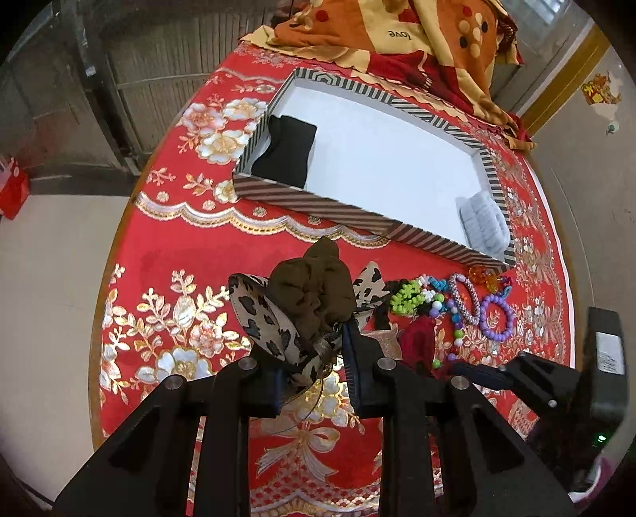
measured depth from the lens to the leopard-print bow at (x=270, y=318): 98 mm.
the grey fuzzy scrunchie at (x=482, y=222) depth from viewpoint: 240 mm.
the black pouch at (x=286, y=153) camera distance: 208 mm.
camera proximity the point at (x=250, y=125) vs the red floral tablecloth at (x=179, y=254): The red floral tablecloth at (x=179, y=254).
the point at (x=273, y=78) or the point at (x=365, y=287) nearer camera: The point at (x=365, y=287).
